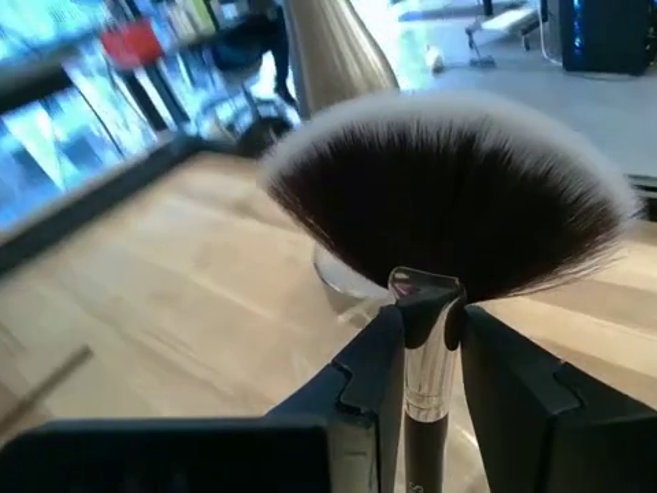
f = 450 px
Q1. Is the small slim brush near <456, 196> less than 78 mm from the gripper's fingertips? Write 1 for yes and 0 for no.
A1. 1

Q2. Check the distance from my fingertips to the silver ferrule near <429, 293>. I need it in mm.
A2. 9 mm

